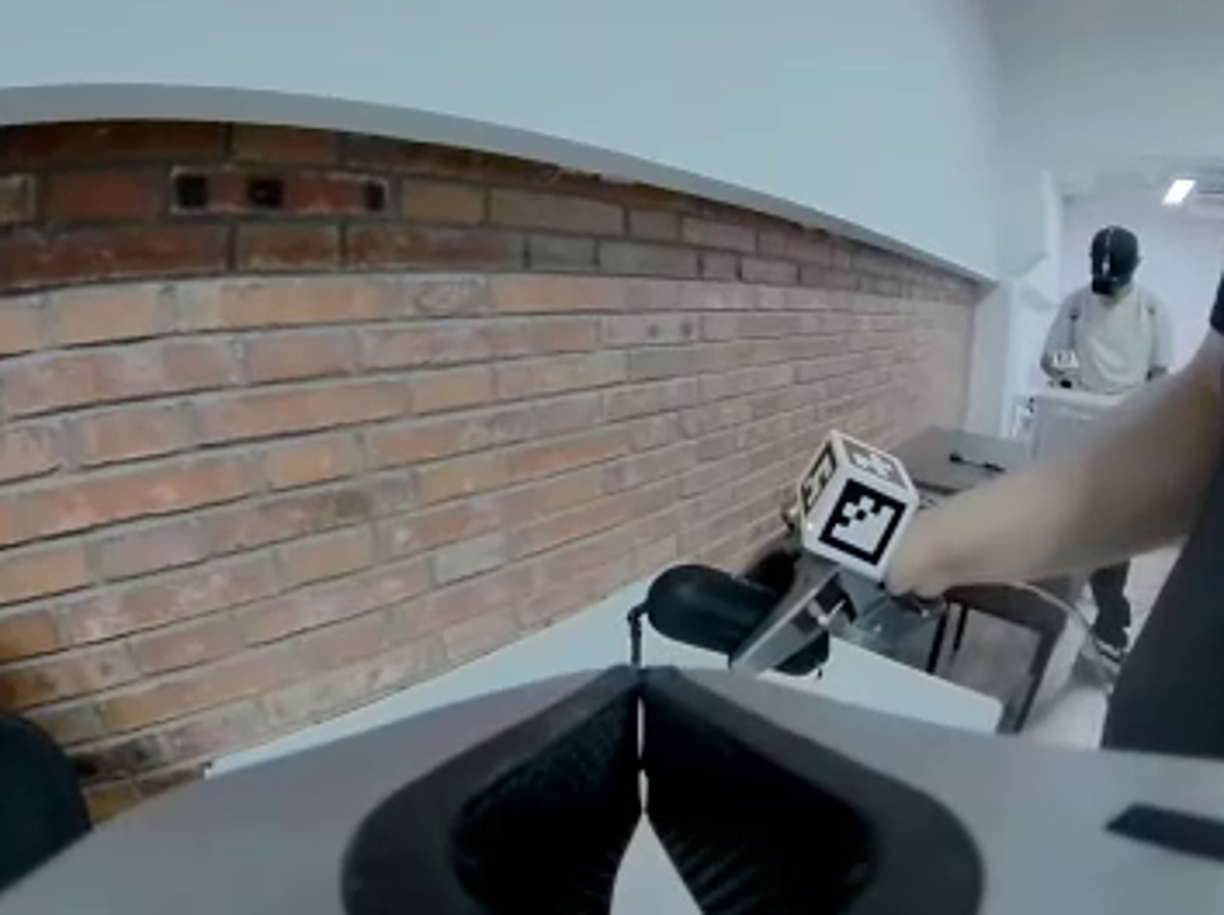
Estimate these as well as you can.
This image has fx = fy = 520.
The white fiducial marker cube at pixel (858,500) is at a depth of thirty-four centimetres.
